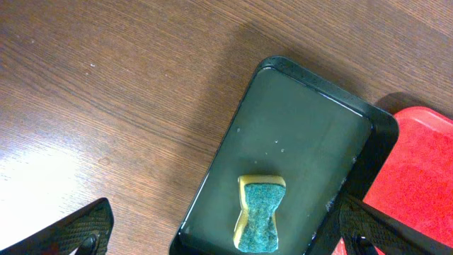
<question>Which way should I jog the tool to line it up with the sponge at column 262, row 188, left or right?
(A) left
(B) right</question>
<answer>(B)</answer>
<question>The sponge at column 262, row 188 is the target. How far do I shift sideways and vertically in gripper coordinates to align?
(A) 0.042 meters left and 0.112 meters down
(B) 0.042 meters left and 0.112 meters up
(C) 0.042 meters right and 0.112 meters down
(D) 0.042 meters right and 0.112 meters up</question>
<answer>(C)</answer>
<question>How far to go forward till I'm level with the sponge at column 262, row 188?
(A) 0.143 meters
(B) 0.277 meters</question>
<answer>(A)</answer>
